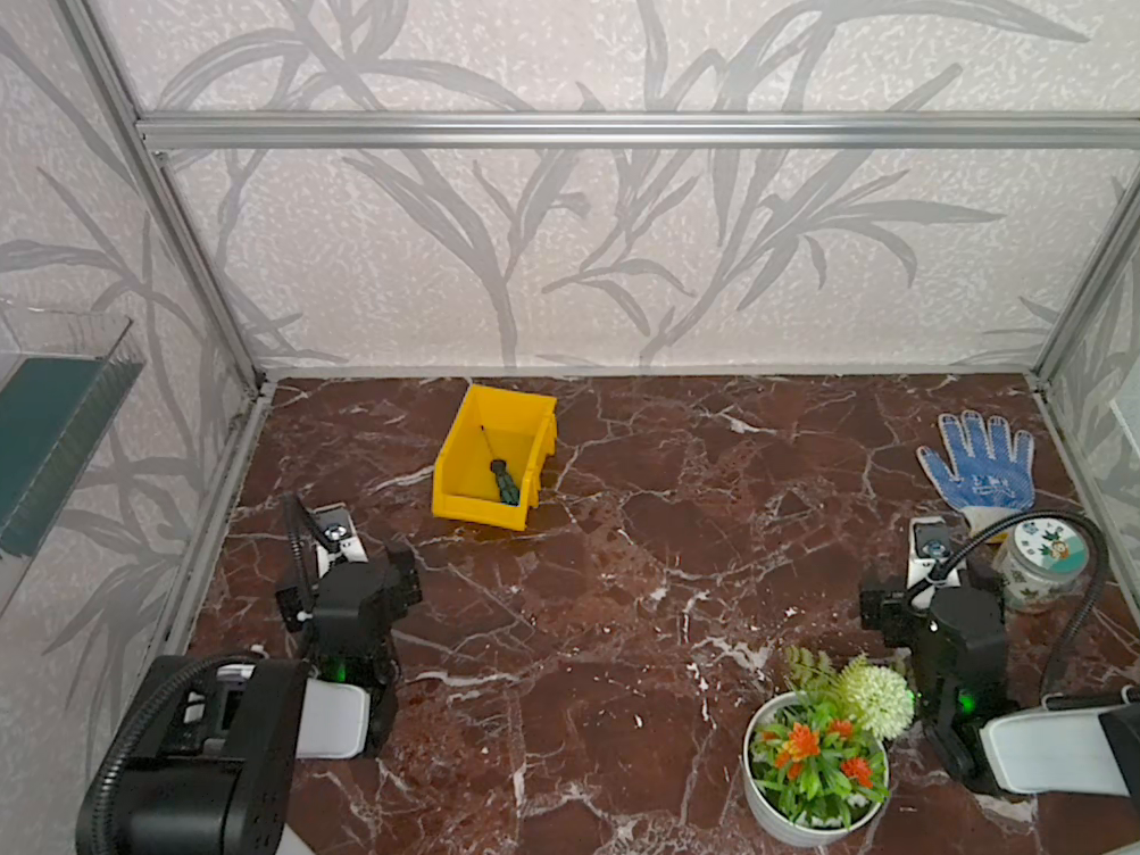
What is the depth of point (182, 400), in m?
1.10
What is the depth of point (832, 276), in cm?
115.9
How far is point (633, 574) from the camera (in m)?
1.02
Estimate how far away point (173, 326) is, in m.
1.08
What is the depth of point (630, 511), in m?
1.08
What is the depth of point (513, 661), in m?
0.95
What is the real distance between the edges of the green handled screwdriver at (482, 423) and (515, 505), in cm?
15.2
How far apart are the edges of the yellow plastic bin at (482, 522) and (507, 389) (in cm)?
18.4
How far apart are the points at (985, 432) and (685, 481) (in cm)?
42.8
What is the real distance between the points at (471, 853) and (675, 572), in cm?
38.5
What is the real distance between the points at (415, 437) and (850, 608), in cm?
61.9
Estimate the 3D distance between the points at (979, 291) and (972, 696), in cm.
66.4
